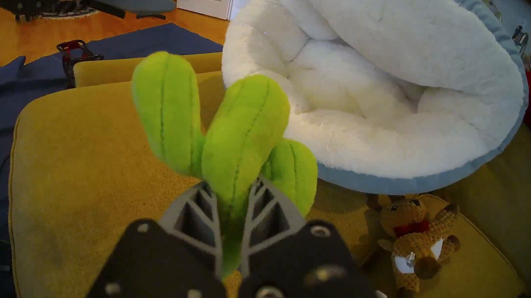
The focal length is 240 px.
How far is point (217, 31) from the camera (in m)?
2.99
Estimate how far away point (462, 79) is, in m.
0.25
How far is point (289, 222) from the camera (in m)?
0.07
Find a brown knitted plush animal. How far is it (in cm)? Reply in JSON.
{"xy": [423, 242], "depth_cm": 25.9}
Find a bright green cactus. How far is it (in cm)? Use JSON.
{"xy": [244, 144], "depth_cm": 10.2}
